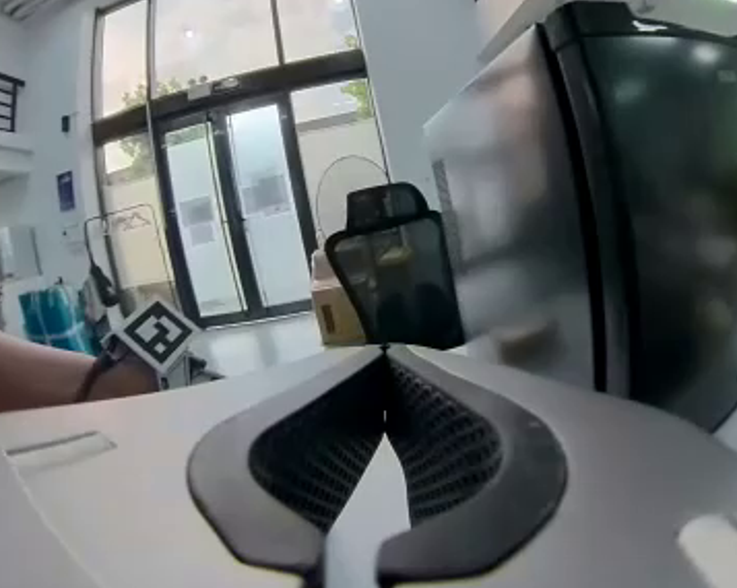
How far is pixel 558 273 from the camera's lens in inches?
9.98

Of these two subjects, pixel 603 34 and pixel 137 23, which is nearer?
pixel 603 34

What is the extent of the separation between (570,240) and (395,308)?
0.963 meters

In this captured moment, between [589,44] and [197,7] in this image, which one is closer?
[589,44]

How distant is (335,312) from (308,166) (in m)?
1.573

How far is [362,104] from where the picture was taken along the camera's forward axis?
2.830m

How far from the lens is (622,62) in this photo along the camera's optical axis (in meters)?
0.139

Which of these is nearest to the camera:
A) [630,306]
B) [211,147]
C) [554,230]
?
[630,306]

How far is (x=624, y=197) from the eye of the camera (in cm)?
17.1

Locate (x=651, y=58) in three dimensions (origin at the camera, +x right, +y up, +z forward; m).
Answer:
(0.221, 0.162, 0.138)

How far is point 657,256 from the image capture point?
0.183 metres

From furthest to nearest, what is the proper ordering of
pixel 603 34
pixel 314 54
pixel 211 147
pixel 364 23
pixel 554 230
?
pixel 211 147
pixel 314 54
pixel 364 23
pixel 554 230
pixel 603 34

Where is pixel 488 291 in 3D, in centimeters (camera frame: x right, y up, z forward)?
(16.7, -0.2, 42.8)

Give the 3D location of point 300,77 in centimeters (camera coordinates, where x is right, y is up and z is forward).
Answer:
(-76.3, 221.7, 270.3)

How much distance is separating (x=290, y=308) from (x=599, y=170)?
349.1cm

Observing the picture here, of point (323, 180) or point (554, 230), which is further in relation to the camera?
point (323, 180)

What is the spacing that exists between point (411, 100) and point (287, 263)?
2142 millimetres

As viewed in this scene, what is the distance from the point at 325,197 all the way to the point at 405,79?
147.0 cm

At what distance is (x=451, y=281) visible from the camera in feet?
4.081

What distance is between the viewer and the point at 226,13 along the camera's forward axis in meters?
2.474

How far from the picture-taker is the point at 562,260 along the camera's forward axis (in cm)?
24.2

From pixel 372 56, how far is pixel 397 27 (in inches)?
16.61

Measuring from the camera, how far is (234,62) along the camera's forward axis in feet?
8.768
